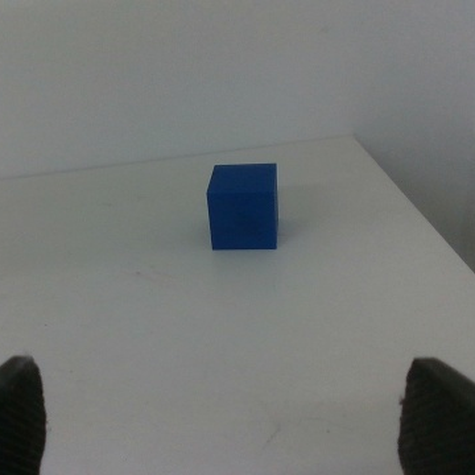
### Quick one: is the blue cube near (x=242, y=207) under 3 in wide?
yes

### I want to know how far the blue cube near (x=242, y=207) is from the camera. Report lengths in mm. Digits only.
432

